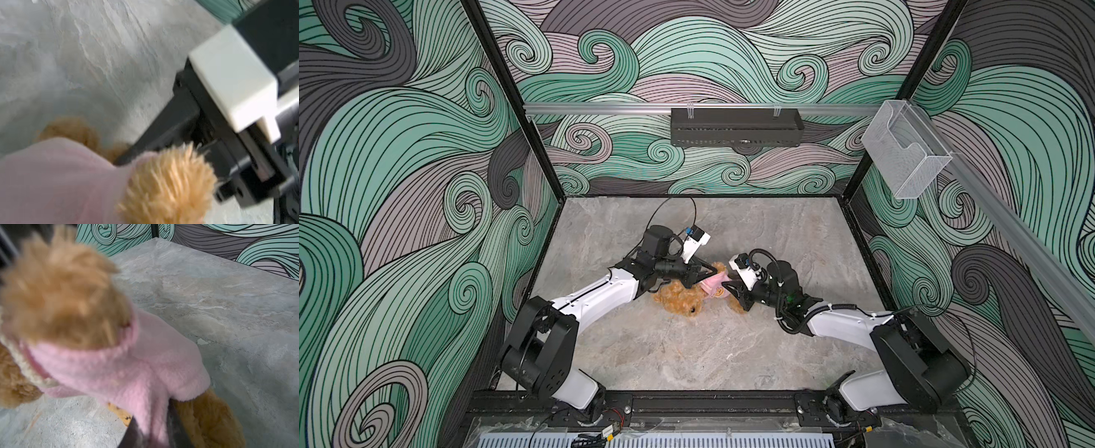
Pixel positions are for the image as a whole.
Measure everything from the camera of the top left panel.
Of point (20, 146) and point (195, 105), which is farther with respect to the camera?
point (20, 146)

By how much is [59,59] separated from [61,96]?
52mm

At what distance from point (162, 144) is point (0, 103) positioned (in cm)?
19.5

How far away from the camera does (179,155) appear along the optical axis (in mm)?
88

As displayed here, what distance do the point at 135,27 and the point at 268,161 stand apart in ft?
1.089

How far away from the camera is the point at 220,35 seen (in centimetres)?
10.7

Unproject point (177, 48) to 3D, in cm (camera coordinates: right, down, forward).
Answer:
(5.4, -11.1, 45.7)

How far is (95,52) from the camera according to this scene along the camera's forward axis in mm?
357

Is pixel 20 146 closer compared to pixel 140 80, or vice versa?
pixel 20 146

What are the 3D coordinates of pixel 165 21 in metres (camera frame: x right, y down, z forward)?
(0.031, -0.164, 0.471)

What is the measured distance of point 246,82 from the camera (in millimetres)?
96

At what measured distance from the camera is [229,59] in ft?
0.336

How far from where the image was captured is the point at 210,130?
16.2 cm

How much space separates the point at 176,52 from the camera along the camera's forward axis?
44.7cm

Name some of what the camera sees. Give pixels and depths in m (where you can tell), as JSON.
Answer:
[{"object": "teddy bear", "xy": [167, 196], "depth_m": 0.083}, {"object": "pink garment", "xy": [43, 219]}]

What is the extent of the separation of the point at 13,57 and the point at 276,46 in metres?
0.292

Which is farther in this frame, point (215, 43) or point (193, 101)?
point (193, 101)

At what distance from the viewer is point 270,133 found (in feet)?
0.508
